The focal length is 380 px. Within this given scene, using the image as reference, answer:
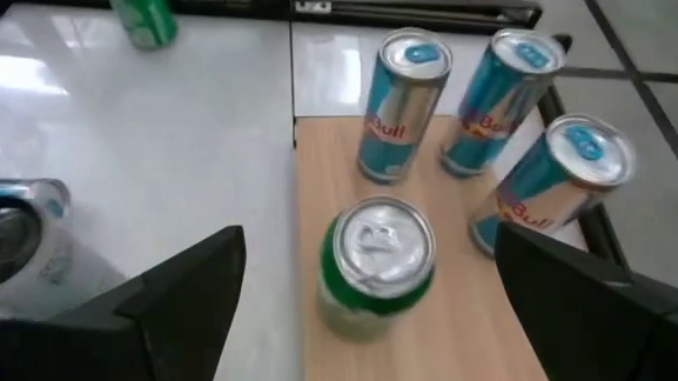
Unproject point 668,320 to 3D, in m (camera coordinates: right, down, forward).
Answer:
(0.049, 0.019, 0.057)

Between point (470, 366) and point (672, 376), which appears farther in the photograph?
point (470, 366)

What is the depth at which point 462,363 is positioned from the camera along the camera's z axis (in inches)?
11.23

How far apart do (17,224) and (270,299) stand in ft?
0.650

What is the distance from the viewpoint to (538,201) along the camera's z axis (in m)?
0.249

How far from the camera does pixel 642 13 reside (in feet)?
6.786

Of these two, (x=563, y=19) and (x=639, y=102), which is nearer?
(x=639, y=102)

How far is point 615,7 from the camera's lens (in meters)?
2.086

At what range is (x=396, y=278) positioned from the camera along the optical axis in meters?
0.191

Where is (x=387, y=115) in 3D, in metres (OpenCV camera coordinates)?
(0.035, -0.055, 0.282)

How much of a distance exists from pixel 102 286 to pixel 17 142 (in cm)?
27.5

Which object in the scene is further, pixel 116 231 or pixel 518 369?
pixel 116 231

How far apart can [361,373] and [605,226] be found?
297mm

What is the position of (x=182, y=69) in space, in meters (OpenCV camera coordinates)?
(-0.202, -0.156, 0.486)

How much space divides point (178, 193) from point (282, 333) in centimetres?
18.0

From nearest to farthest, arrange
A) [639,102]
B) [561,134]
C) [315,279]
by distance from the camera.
[561,134] → [315,279] → [639,102]

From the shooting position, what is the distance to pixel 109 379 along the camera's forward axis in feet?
0.178

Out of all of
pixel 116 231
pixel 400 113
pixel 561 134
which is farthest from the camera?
pixel 116 231

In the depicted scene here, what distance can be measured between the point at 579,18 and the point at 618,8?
290 mm

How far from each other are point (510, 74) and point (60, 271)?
31.0 cm

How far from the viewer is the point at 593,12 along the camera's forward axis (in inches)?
80.59

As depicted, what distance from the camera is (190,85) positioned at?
1.550 ft

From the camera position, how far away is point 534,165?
24.5 cm
